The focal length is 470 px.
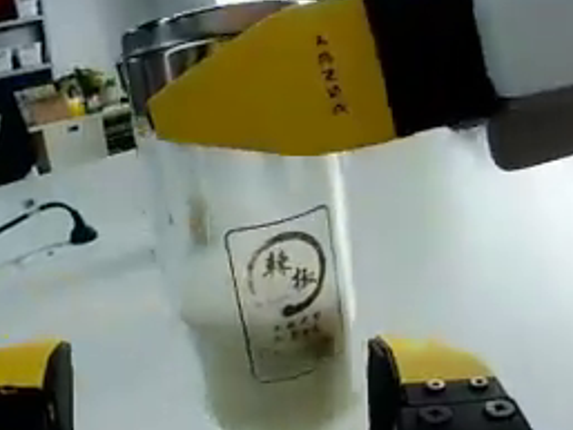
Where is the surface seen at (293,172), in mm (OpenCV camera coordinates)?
(2, -9, 104)

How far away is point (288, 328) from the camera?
0.376 feet

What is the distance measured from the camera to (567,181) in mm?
485

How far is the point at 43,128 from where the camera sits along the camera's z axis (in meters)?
2.50

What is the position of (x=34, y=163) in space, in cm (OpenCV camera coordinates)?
(-64.1, -11.6, 107.1)

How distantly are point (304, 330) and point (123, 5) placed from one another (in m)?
5.55

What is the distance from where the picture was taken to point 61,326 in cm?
35.7

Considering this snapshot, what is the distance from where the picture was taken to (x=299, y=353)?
0.386ft

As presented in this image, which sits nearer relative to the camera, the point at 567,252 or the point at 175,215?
the point at 175,215

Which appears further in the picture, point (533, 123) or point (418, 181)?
point (418, 181)

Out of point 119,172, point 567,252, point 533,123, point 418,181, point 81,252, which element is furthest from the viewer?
point 119,172

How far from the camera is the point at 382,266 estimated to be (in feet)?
1.30

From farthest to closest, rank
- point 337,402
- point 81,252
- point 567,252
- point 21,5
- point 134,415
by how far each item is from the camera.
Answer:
point 21,5
point 81,252
point 567,252
point 134,415
point 337,402

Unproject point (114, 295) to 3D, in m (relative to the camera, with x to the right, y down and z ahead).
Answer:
(-0.155, 0.078, 0.410)

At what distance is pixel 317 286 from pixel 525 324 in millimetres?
231

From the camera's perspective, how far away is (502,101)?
73 mm

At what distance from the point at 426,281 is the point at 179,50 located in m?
0.31

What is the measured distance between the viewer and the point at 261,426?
12.5 cm

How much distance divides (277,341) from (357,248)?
0.33 meters

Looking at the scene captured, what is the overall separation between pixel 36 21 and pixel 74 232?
4723mm

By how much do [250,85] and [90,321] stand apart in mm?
346

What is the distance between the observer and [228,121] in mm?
83

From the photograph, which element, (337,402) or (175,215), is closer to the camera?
(175,215)
